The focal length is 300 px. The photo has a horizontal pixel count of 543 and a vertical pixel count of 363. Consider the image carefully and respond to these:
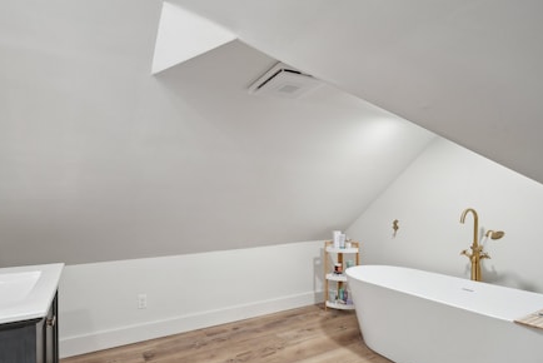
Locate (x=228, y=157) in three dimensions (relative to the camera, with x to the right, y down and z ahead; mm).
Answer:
(-327, -164, 2163)

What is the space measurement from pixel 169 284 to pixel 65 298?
871mm

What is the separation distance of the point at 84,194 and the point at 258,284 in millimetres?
2065

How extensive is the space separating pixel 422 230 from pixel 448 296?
69 cm

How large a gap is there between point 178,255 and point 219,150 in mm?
1268

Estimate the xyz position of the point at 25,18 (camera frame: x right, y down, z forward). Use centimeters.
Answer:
(-99, -65, 114)

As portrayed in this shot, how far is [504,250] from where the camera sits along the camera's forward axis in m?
2.74

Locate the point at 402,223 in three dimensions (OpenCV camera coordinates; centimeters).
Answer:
(132, 46, 342)

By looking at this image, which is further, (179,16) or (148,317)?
(148,317)

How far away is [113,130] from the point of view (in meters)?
1.61

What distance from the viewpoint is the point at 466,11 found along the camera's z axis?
92 centimetres

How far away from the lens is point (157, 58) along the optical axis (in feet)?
4.87

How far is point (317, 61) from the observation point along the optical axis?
132cm

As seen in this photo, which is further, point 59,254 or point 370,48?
point 59,254

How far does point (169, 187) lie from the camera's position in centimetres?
212

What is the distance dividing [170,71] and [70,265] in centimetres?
184

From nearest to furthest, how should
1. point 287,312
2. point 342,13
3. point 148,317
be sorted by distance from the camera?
point 342,13 → point 148,317 → point 287,312

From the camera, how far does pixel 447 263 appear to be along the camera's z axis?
10.0ft

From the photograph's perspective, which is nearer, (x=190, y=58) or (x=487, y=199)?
(x=190, y=58)

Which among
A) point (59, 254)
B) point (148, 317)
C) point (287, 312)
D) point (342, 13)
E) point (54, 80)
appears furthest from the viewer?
point (287, 312)

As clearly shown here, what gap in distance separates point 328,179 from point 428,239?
1180mm

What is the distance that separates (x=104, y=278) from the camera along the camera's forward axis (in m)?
2.38

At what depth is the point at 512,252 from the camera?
106 inches
